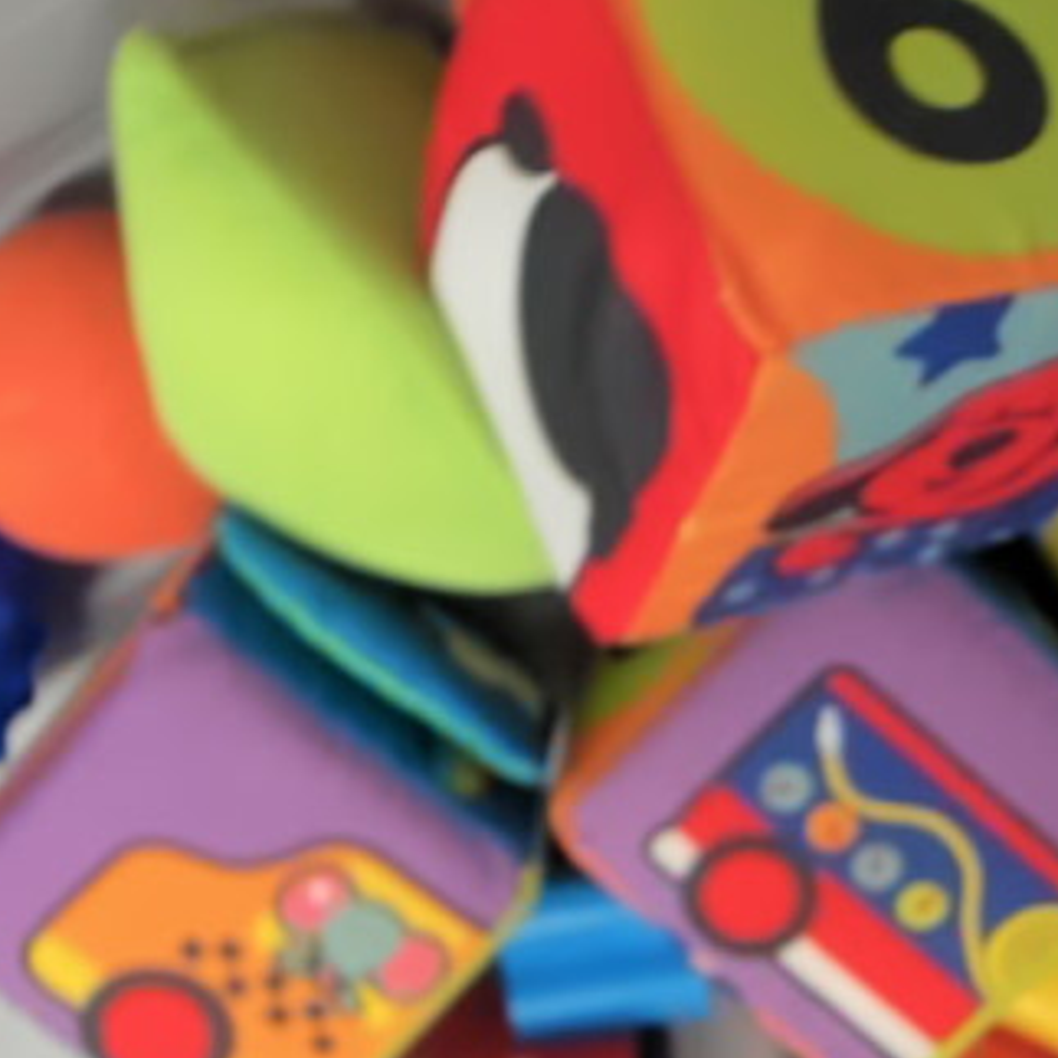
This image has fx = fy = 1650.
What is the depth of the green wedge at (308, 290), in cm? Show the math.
Physical size ≈ 8.7 cm
Edges: (250, 22), (370, 572)
Size in the image = √((370 − 250)² + (572 − 22)²) = 563 px
Distance = focal length × physical size ÷ size in the image = 1650 × 8.7 ÷ 563 = 25.5 cm
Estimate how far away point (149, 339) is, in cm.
25.1
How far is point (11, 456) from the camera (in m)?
0.277
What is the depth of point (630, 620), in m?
0.224
